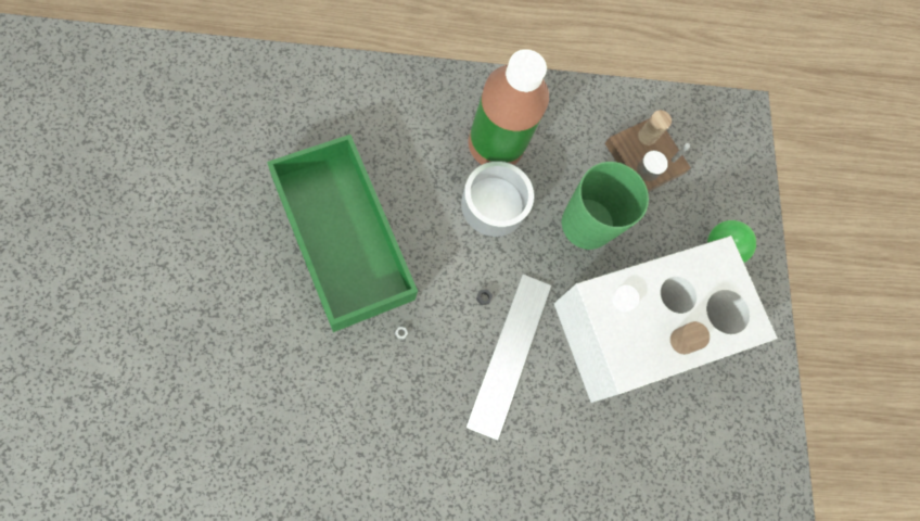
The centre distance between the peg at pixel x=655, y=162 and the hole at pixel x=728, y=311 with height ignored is 15.7cm.
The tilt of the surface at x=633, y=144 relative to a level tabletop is 0°.
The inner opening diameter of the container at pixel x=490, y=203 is 5.4cm.
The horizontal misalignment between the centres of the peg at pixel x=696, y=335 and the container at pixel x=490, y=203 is 20.0cm.
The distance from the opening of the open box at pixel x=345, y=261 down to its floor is 2.9cm.
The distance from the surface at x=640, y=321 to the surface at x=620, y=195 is 13.3cm.
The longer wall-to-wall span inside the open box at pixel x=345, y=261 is 15.0cm.
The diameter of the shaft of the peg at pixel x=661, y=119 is 1.9cm.
